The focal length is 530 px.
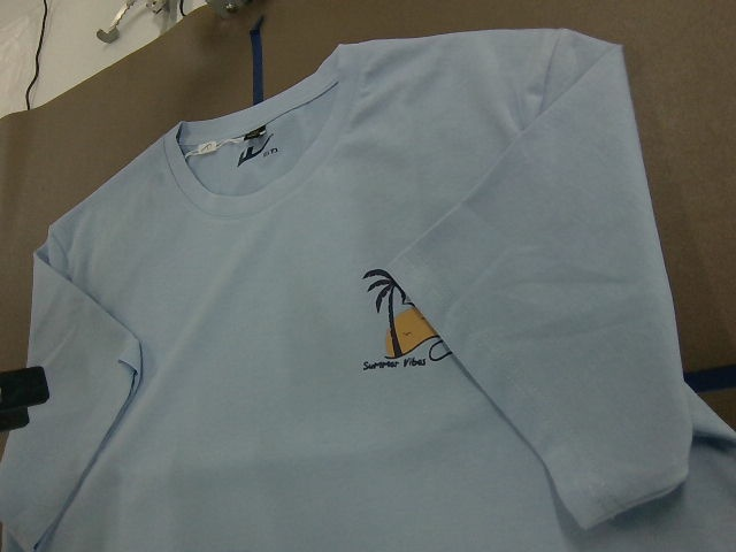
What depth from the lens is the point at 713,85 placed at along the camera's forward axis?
0.281 m

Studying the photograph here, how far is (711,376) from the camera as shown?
0.795ft

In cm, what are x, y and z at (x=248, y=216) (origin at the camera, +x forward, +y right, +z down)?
(40.4, -9.2, -4.4)

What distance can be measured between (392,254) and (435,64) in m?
0.138

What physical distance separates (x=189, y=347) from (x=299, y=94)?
212 millimetres

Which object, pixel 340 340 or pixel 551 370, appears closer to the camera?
pixel 551 370

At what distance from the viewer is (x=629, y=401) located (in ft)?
0.812

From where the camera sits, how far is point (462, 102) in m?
0.348

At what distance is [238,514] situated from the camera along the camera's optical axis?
13.15 inches

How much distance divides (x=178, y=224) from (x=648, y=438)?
364 mm

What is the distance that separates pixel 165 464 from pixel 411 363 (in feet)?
0.639

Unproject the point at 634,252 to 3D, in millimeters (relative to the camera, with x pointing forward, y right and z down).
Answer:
(267, 133, -11)

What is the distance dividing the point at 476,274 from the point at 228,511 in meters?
0.216

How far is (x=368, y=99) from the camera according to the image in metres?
0.383

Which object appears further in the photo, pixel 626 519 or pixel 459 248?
pixel 459 248

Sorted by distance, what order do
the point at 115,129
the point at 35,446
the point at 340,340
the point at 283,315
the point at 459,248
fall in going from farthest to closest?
1. the point at 115,129
2. the point at 35,446
3. the point at 283,315
4. the point at 340,340
5. the point at 459,248

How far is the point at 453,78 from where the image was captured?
0.356m

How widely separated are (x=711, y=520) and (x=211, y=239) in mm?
356

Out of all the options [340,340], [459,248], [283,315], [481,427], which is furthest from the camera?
[283,315]

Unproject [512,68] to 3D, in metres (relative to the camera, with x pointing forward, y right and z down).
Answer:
(0.338, 0.091, -0.131)

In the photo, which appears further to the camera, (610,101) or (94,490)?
(94,490)

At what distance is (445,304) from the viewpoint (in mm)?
311

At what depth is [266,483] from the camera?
0.332m
